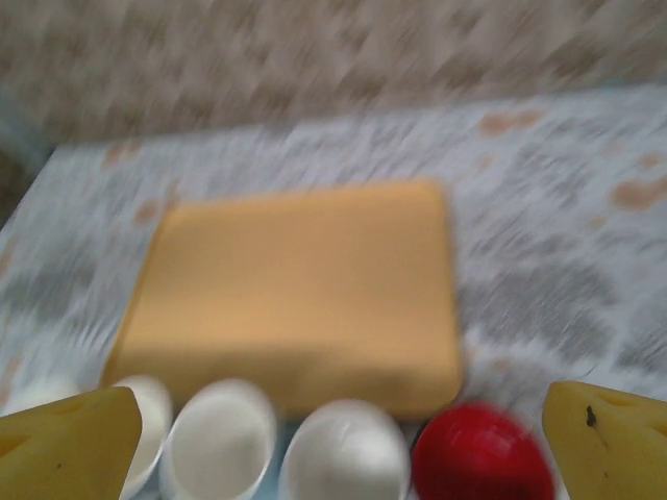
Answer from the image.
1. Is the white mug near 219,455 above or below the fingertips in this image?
below
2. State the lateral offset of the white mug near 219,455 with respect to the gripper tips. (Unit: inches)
3.7 inches left
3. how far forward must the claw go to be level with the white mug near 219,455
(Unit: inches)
6.2 inches
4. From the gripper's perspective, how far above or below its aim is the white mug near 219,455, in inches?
8.6 inches down
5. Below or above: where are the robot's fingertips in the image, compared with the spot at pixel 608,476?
above
